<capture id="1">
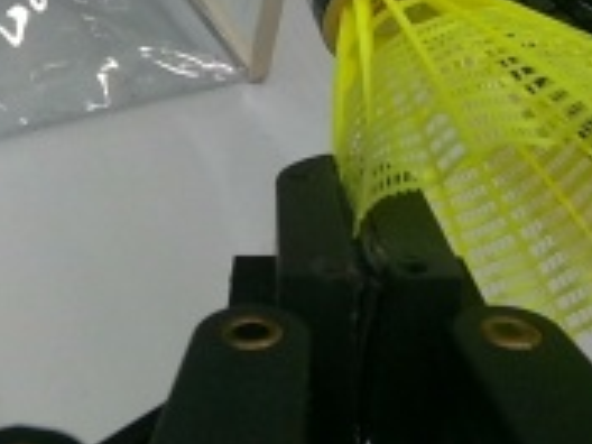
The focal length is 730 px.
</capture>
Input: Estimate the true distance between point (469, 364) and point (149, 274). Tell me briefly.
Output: Just about 0.23 m.
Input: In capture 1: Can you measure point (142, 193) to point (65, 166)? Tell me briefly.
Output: My estimate is 0.03 m.
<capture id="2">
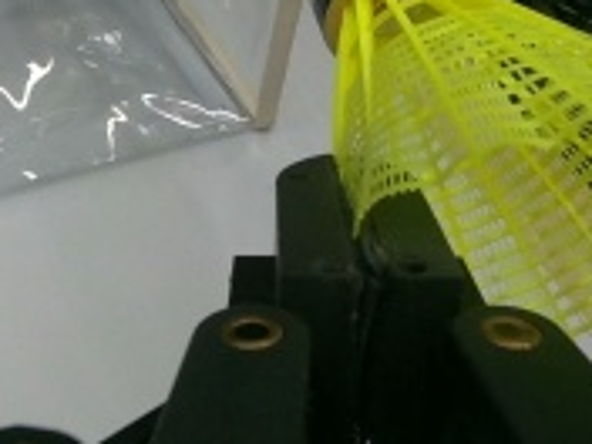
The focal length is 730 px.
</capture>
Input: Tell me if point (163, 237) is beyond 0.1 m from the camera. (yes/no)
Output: Yes
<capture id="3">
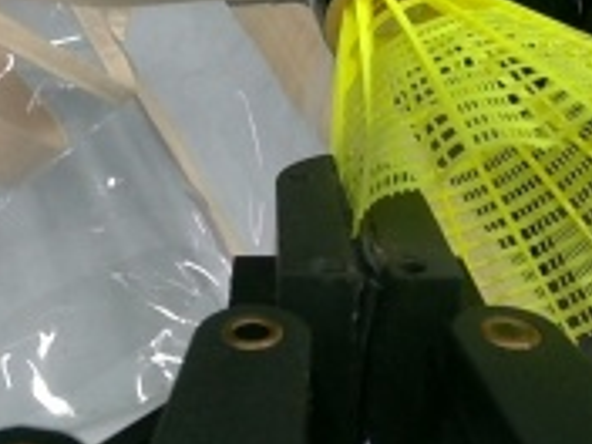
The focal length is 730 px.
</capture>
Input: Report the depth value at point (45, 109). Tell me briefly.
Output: Estimated at 0.30 m.
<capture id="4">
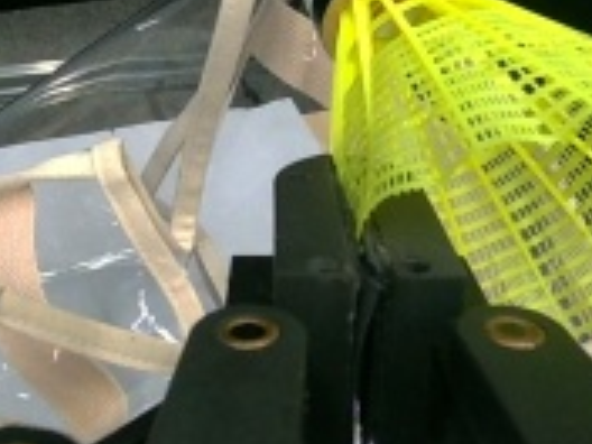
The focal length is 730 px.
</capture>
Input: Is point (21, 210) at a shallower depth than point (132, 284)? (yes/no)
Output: Yes
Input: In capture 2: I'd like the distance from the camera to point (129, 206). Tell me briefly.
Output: I'd say 0.32 m.
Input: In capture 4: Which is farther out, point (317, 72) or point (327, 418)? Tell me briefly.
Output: Point (317, 72) is the farther one.
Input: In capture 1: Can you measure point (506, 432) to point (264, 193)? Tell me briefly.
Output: My estimate is 0.27 m.
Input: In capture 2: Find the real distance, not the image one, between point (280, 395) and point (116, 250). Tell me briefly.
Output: Best guess: 0.25 m.
